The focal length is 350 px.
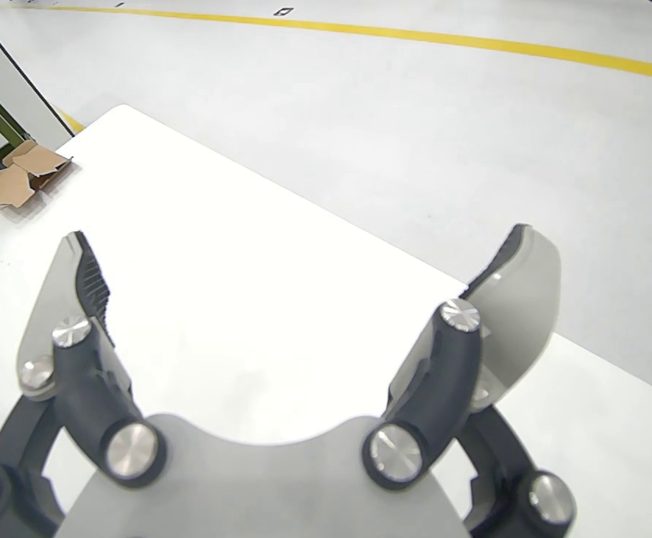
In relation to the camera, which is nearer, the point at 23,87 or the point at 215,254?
the point at 215,254

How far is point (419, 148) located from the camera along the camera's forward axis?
1.290 m

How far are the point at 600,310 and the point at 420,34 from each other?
155.1cm

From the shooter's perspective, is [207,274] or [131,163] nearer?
[207,274]

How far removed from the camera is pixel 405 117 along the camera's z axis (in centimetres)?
138.3

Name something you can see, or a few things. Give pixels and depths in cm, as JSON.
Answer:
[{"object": "carton", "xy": [19, 178], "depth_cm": 52.0}]

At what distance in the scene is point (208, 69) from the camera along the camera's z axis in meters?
1.842

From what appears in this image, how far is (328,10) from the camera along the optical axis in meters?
2.008

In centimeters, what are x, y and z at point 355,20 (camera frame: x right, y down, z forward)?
(18.9, -147.8, 187.9)

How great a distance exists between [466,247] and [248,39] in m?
1.885

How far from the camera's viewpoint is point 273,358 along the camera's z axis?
0.348 m

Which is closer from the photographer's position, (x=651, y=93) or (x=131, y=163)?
(x=131, y=163)

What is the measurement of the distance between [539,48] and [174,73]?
1.931m

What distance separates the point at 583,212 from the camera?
1047 millimetres

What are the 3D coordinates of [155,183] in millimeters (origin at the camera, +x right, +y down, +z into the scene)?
(-261, -129, 499)

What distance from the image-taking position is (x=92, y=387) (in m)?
0.067

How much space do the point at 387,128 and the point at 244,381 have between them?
1271 millimetres

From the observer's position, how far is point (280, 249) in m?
0.407
